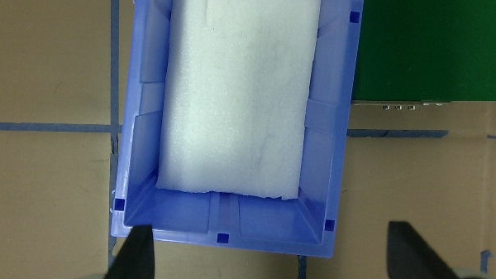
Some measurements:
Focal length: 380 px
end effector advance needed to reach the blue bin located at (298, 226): 21.7 cm
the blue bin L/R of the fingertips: Right
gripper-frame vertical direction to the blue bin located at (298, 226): Down
